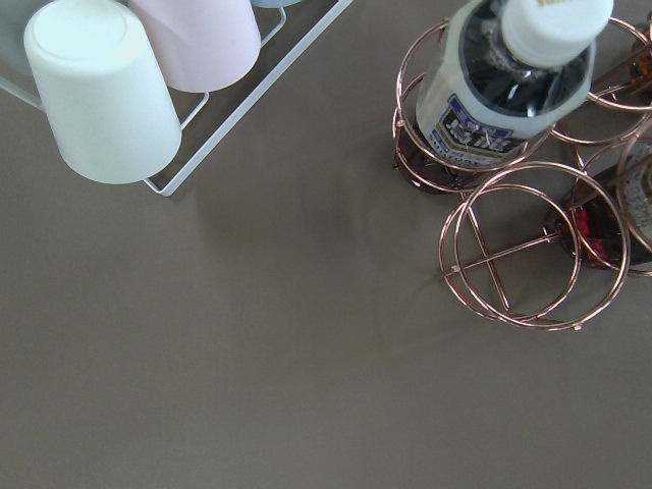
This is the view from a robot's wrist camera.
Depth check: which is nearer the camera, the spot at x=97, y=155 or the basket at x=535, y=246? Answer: The spot at x=97, y=155.
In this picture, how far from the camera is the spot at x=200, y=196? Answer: 38.0 cm.
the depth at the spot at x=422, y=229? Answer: 36.0 cm.
